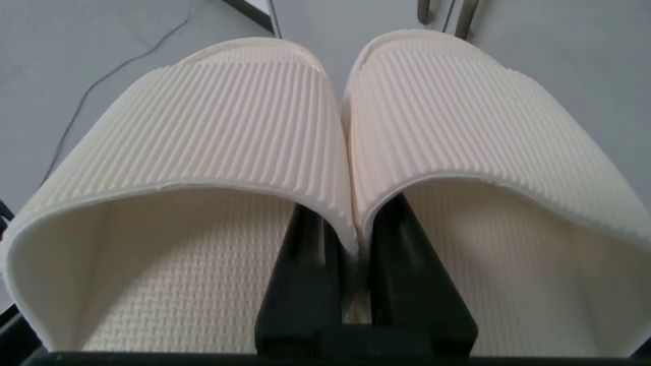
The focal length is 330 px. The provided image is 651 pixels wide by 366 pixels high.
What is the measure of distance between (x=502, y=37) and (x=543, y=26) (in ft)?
0.111

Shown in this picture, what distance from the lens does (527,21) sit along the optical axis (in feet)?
0.862

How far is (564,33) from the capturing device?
25.0cm

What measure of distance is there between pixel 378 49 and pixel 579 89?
21.3 centimetres

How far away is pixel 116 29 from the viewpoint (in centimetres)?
129.0

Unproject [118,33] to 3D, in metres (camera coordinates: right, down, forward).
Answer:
(-0.795, -0.583, 1.283)

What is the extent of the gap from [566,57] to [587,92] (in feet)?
0.116

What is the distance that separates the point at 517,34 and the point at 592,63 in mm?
60

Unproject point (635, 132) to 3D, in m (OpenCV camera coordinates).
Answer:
(0.254, -0.040, 0.265)

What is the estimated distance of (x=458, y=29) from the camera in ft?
1.008

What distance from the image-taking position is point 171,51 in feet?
3.993

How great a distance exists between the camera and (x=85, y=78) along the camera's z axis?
1251mm

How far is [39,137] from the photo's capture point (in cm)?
121.7

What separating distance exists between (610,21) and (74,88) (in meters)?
1.548

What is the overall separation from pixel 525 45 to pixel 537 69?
0.025m

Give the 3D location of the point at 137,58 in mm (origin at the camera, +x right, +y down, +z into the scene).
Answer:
(-690, -463, 1230)

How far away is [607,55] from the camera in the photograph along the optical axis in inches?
9.47

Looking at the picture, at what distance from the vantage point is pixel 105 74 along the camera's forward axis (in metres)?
1.238
